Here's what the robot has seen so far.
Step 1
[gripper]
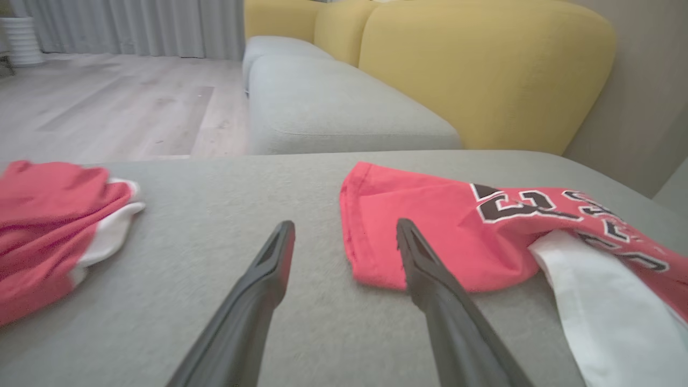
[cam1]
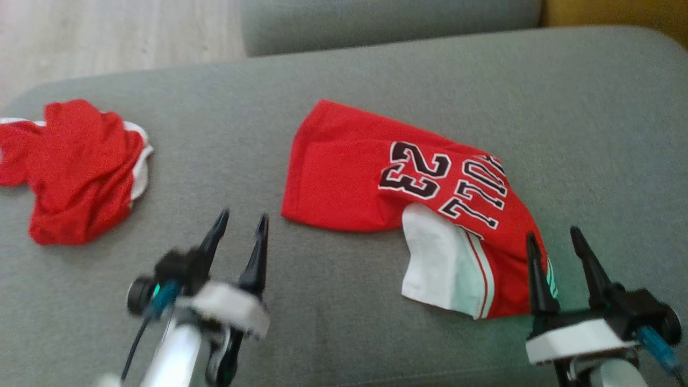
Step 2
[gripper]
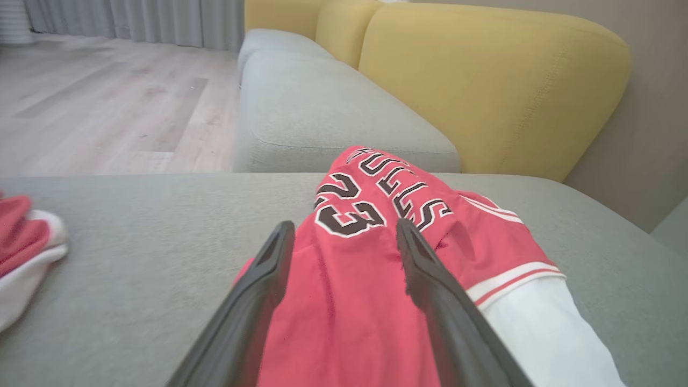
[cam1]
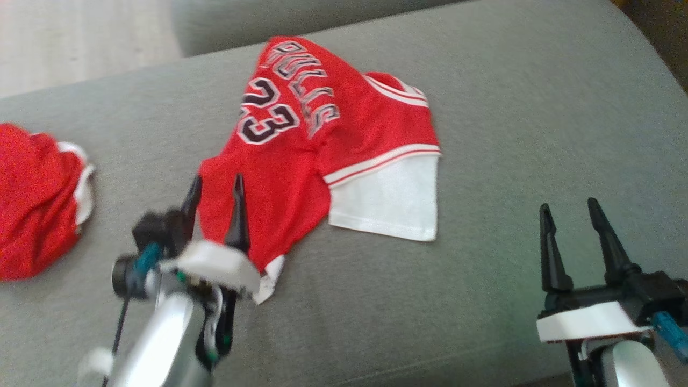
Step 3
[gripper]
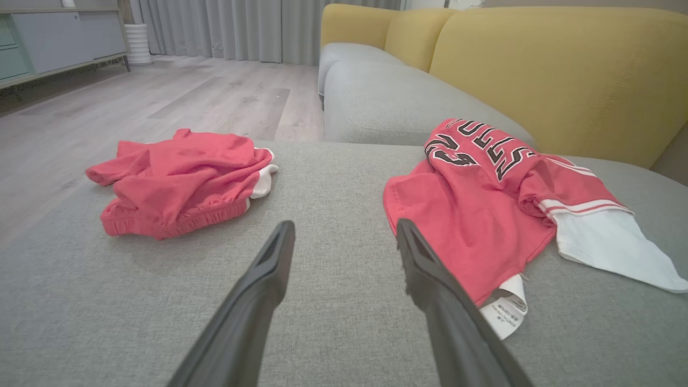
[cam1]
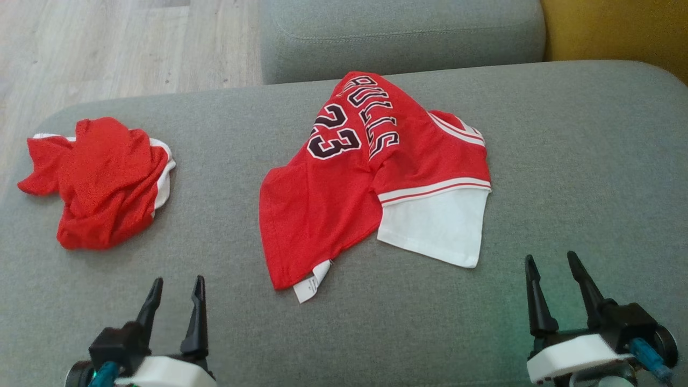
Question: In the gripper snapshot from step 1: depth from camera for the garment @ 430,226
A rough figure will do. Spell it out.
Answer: twenty-six centimetres

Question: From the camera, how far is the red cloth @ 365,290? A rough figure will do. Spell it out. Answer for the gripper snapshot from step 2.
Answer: nineteen centimetres

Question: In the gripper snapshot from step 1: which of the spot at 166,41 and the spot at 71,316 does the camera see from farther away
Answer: the spot at 166,41

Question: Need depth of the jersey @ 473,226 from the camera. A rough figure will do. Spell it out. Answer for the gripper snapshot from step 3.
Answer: twenty-five centimetres

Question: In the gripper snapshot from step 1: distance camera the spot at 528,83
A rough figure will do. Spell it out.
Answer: sixty-three centimetres

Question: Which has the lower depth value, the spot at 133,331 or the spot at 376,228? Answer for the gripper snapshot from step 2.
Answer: the spot at 133,331

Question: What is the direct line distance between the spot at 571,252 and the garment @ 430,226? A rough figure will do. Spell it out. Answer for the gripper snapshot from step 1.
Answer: eleven centimetres

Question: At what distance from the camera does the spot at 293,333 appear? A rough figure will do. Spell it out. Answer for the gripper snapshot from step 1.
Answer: seventeen centimetres

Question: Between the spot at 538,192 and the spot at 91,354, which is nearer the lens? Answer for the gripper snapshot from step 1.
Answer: the spot at 91,354

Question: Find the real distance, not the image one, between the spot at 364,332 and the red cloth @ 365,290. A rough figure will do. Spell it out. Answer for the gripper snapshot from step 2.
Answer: three centimetres

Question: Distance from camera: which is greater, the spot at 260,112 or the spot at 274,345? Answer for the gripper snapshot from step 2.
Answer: the spot at 260,112

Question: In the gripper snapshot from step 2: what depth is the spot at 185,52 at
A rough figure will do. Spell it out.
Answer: two hundred sixty-one centimetres

